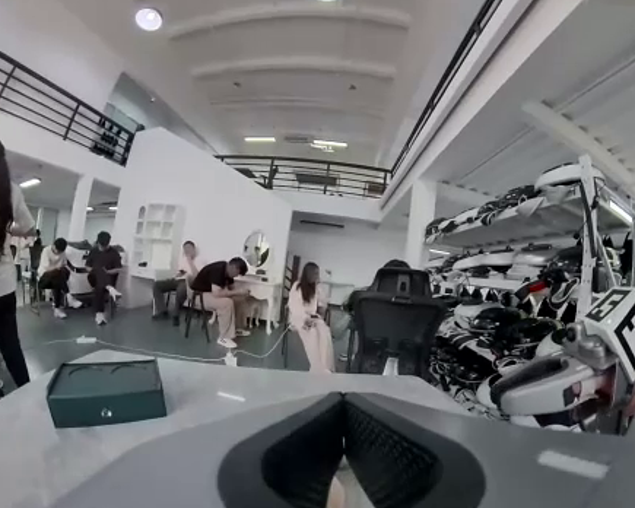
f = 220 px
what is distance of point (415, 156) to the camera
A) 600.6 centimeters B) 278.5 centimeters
B) 278.5 centimeters
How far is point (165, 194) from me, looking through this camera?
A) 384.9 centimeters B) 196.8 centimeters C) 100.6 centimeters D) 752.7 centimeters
A) 384.9 centimeters
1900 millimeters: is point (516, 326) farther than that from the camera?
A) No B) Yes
A) No
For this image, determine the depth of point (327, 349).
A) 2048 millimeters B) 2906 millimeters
A) 2048 millimeters
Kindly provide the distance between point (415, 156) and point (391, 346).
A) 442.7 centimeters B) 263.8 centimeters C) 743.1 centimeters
B) 263.8 centimeters
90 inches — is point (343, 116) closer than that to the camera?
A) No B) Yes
A) No
